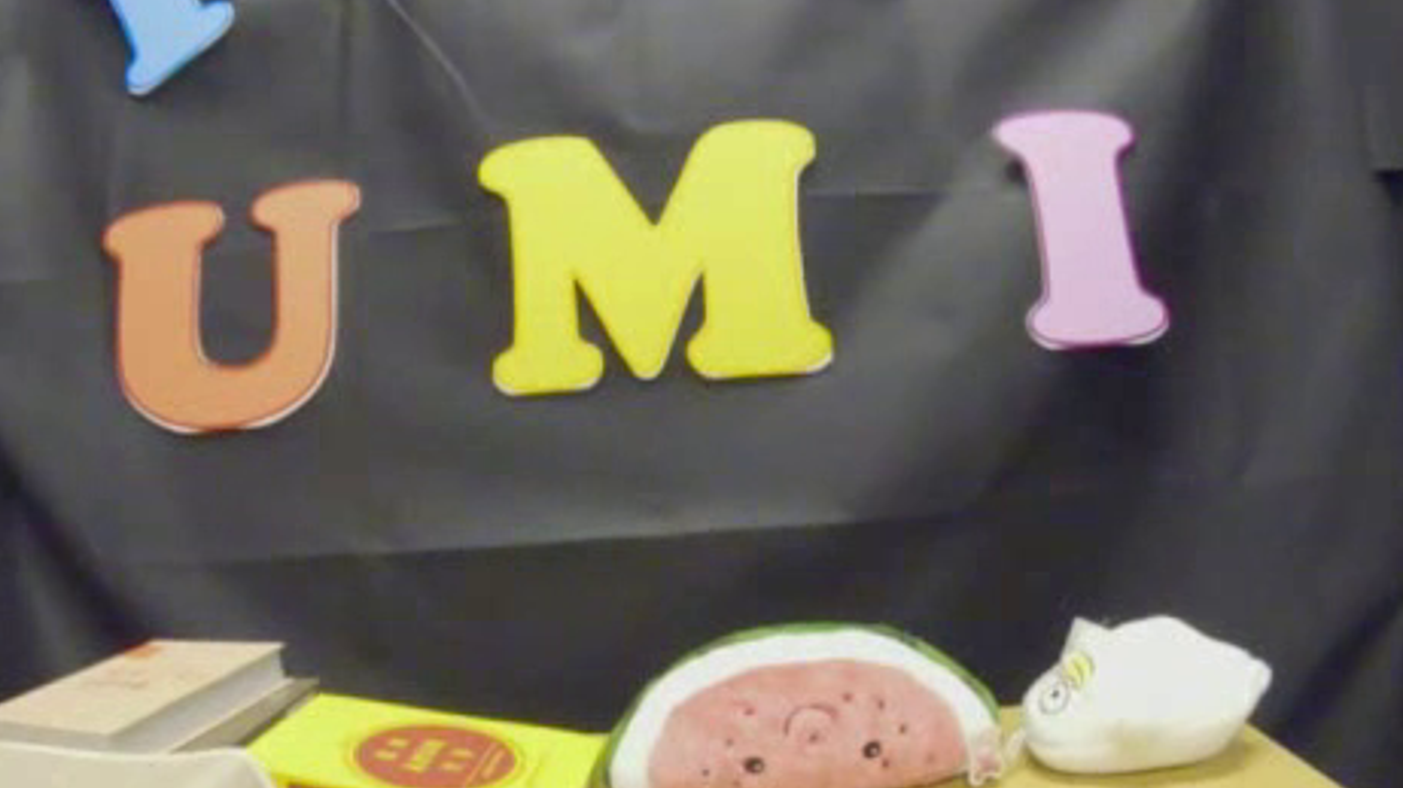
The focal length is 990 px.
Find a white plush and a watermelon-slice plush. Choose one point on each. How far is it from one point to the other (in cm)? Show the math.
White plush: pixel (1142, 692), depth ≈ 67.7 cm
Watermelon-slice plush: pixel (801, 719), depth ≈ 70.7 cm
Difference in the image plane ≈ 25.5 cm
Depth difference = 70.7 - 67.7 = 3.0 cm
Distance = √(difference in the image plane² + depth difference²) = √(25.5² + 3.0²) = 25.7 cm
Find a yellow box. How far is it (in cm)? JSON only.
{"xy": [433, 777], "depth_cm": 67.9}
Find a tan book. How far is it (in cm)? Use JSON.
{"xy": [147, 695], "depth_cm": 68.7}
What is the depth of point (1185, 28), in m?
0.93
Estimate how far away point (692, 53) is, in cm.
97.6
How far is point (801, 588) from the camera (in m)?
1.02
